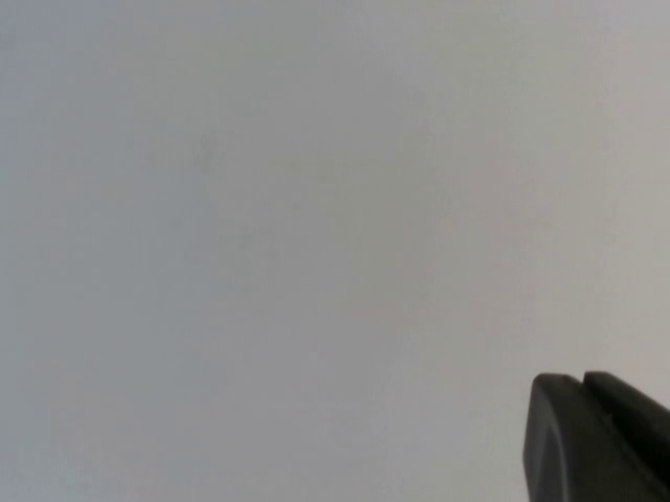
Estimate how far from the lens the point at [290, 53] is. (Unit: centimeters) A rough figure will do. Maybe 35 centimeters.
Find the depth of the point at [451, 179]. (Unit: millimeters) The camera is 361 millimeters from the point at [451, 179].
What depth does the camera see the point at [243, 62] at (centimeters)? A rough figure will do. Roughly 35 centimeters.
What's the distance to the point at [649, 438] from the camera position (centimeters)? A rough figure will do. 9 centimeters, roughly.
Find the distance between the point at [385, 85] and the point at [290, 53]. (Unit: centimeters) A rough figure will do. Roughly 6 centimeters in a straight line.
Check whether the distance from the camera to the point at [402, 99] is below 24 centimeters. no
